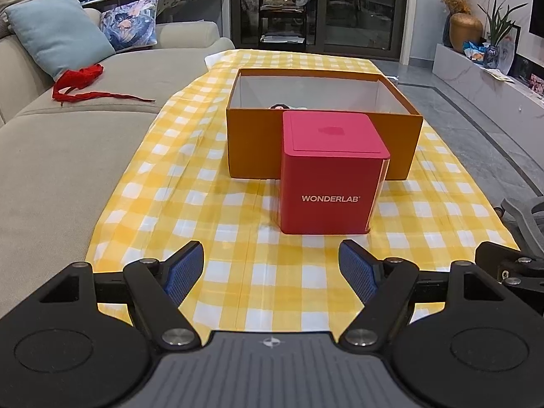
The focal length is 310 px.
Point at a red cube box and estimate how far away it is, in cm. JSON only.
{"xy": [335, 159], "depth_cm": 32.6}
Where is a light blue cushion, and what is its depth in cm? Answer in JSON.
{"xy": [55, 30], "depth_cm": 89.9}
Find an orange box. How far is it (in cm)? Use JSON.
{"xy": [254, 124], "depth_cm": 43.2}
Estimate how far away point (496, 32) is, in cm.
166.1
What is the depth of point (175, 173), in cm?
49.0
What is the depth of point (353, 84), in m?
0.603
